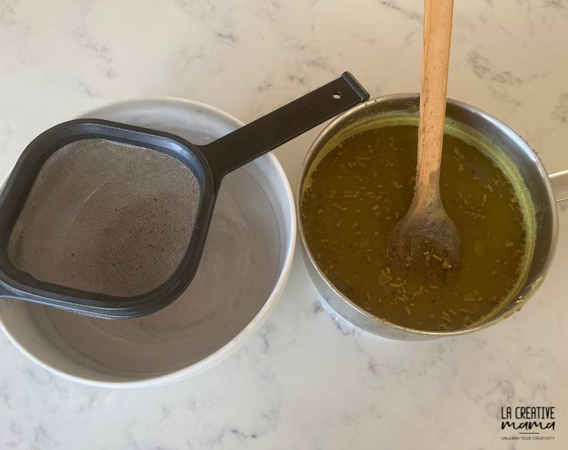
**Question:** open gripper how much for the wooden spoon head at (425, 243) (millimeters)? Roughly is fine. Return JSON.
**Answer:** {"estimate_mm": 54}

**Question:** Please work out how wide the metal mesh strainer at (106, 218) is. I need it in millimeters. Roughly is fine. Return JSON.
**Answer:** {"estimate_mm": 138}

